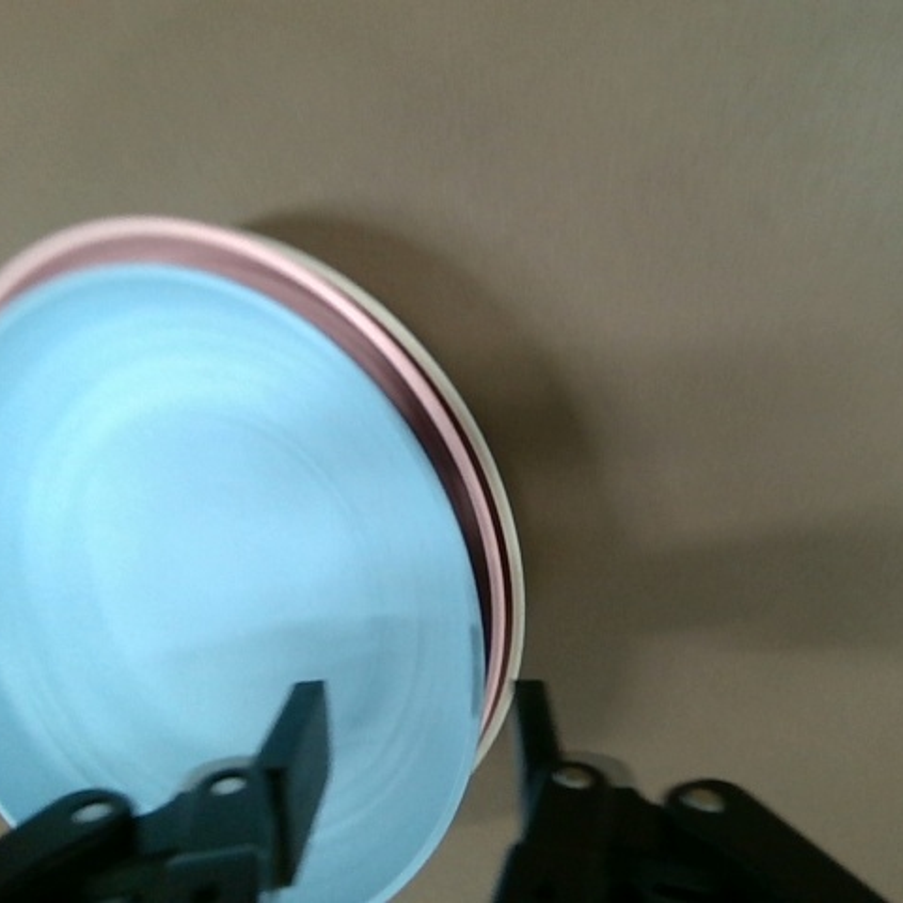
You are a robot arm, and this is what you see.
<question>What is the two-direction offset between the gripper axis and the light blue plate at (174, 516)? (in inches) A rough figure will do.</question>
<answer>Adjust 3 in to the left and 1 in up.</answer>
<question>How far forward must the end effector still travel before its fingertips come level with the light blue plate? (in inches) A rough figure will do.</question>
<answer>The light blue plate is 2 in ahead.</answer>
